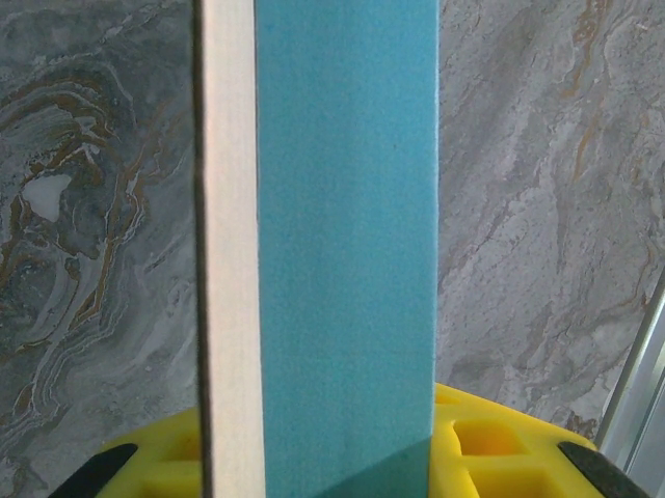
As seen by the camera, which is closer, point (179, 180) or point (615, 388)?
point (179, 180)

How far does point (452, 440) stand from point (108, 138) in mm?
184

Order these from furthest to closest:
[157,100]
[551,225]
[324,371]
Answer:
1. [551,225]
2. [157,100]
3. [324,371]

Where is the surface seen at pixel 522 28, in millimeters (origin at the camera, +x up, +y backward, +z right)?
(105, -191, 87)

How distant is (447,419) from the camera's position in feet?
0.23

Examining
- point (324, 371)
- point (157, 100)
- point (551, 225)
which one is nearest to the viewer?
point (324, 371)

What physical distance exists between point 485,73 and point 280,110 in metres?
0.17

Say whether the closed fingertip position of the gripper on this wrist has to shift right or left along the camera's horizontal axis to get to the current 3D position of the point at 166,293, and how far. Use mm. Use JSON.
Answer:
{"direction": "left", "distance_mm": 80}

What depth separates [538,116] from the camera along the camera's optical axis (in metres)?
0.20

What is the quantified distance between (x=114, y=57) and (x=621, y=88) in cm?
23.8

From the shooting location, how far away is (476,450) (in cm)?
7.0

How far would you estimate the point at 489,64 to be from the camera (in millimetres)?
191

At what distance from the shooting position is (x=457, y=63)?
0.623ft

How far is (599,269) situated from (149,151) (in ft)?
0.73

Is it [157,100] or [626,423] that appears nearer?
[157,100]

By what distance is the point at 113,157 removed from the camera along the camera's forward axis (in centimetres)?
18.0

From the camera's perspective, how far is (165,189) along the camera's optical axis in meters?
0.18

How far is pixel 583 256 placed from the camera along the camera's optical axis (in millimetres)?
203

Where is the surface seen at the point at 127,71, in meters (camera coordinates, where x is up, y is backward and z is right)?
(0.079, -0.177, -0.092)

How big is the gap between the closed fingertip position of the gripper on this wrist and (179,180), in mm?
133

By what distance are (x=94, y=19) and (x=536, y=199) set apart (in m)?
0.22

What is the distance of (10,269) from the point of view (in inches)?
7.06

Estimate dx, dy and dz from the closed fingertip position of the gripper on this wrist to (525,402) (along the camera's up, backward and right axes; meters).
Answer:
(-0.043, -0.113, 0.094)

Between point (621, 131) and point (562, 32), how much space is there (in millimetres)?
56

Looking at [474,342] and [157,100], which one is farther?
[474,342]

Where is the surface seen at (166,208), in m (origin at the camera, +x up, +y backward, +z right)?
(0.019, -0.183, -0.077)

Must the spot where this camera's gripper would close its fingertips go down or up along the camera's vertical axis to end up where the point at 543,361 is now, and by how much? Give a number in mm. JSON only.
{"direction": "down", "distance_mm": 22}
